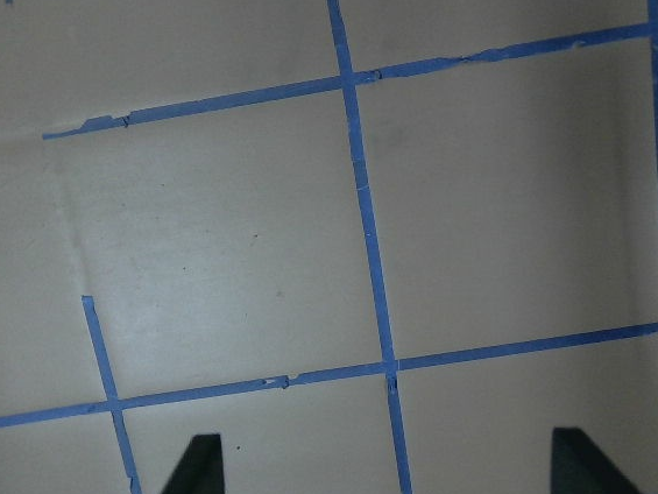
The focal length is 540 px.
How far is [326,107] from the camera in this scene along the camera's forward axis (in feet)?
1.412

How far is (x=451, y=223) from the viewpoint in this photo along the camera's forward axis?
1.452 ft

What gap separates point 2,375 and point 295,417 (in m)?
0.262

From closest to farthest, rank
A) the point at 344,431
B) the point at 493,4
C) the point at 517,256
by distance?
the point at 493,4 < the point at 517,256 < the point at 344,431

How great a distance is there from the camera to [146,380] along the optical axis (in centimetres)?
48.2

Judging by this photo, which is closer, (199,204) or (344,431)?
(199,204)

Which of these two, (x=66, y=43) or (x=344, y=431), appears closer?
(x=66, y=43)

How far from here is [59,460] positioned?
50.1 centimetres

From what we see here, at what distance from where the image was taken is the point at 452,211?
0.441m

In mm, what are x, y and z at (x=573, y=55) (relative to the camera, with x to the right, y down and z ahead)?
(189, -148, 413)

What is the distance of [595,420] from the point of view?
46.8cm

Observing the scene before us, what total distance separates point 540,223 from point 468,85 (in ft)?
0.412

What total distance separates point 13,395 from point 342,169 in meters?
0.357

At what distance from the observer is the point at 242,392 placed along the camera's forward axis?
0.479m

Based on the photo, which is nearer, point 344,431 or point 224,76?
point 224,76

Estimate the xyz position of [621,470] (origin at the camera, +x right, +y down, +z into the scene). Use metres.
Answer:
(0.262, 0.200, 0.476)

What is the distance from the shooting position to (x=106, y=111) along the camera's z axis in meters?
0.440

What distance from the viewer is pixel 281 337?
18.43 inches

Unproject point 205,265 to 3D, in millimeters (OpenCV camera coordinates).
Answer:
(-104, 15, 459)

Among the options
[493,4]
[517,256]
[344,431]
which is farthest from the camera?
[344,431]

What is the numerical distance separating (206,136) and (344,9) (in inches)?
5.75

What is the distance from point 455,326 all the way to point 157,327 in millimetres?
256
